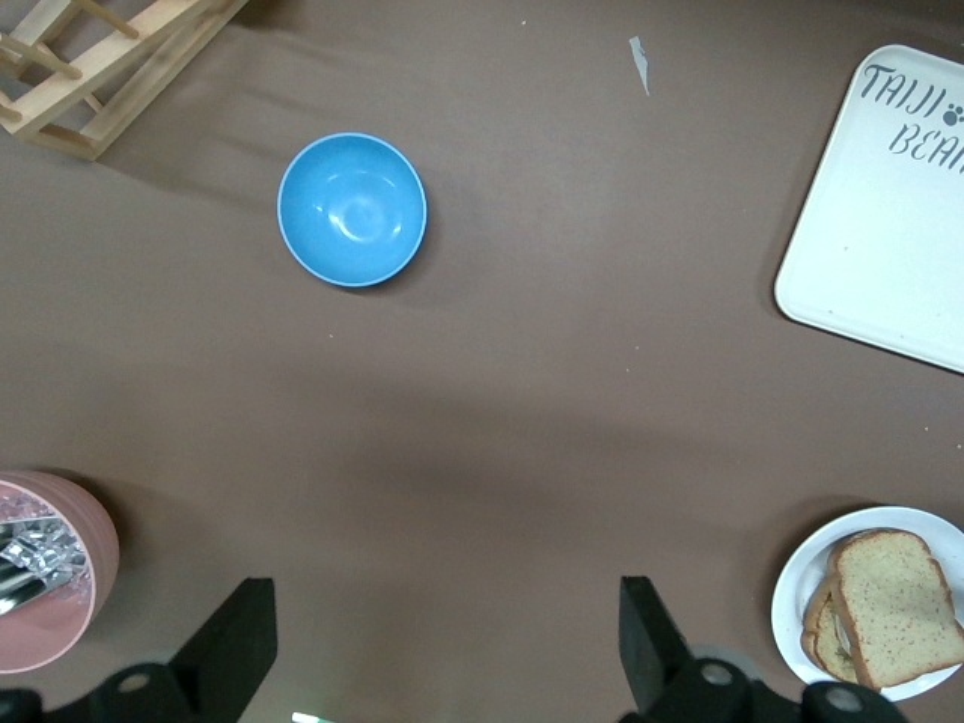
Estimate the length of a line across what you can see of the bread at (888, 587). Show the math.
True span: about 14.1 cm
Opposite edges: (870, 532), (917, 676)
Span in the image = sqrt((917 - 870)^2 + (676 - 532)^2) = 151 px
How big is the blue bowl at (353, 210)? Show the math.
True span: about 13.5 cm
Opposite edges: (352, 133), (352, 285)
Span in the image = 285 - 133 = 152 px
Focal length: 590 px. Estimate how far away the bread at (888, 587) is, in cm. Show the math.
Depth = focal length * true span / span in the image = 590 * 14.1 / 151 = 55.1 cm
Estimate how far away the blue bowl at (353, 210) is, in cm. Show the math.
Depth = focal length * true span / span in the image = 590 * 13.5 / 152 = 52.4 cm
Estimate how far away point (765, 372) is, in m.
0.586
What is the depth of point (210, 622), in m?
0.125
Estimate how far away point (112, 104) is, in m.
0.542
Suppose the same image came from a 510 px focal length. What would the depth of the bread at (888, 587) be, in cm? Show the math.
Depth = focal length * true span / span in the image = 510 * 14.1 / 151 = 47.6 cm
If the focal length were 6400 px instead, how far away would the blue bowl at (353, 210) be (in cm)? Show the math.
Depth = focal length * true span / span in the image = 6400 * 13.5 / 152 = 568.4 cm
